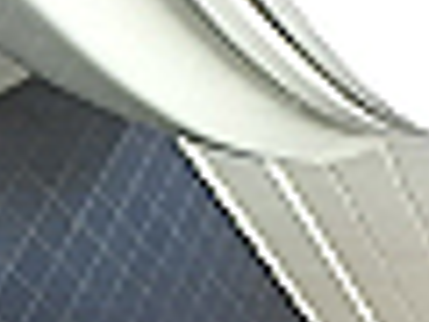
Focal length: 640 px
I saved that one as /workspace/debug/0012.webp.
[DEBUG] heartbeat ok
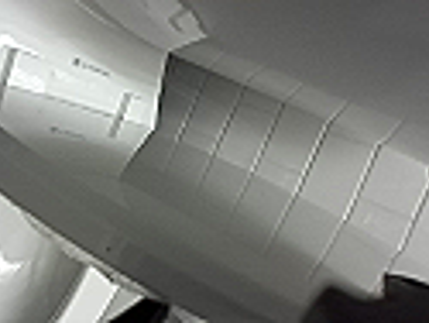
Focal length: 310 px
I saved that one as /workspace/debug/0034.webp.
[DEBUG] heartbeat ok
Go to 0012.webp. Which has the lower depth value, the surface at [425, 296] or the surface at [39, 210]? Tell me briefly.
The surface at [39, 210] is nearer the lens.
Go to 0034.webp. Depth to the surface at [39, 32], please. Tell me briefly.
Roughly 30.7 cm.
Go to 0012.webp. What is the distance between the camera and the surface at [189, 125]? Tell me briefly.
Estimated at 30.6 cm.
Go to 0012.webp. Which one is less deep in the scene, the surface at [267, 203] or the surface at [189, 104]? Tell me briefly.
The surface at [189, 104] is closer to the camera.
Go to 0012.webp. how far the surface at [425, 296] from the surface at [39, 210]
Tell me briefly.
Roughly 63.4 cm in a straight line.
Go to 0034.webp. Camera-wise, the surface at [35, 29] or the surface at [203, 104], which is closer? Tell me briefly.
The surface at [35, 29] is closest.
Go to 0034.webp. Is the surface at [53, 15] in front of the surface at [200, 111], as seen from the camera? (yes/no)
yes
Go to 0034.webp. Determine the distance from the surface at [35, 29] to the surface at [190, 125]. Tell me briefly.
Estimated: 37.6 cm.
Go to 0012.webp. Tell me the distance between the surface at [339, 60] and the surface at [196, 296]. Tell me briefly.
72.6 cm or so.
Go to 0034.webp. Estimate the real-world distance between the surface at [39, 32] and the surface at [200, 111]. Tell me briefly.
Around 36.7 cm.
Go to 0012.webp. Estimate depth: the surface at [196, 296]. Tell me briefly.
I'd estimate 94.2 cm.
